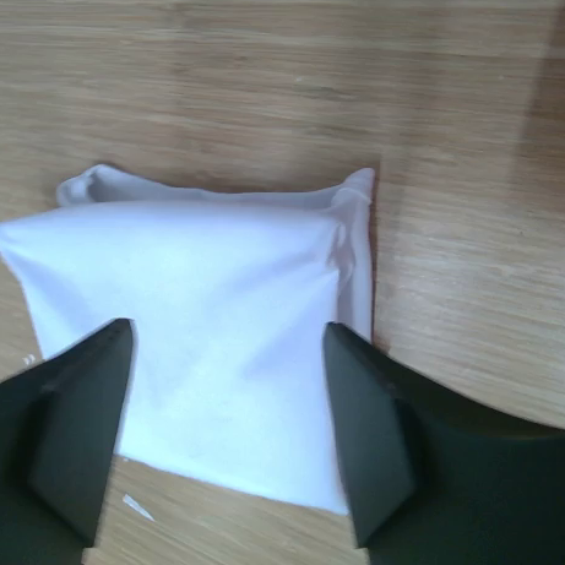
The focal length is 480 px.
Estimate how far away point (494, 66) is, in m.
0.189
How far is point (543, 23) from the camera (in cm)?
17.8
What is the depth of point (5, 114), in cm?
32.4
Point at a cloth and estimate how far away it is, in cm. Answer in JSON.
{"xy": [231, 282], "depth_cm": 24.2}
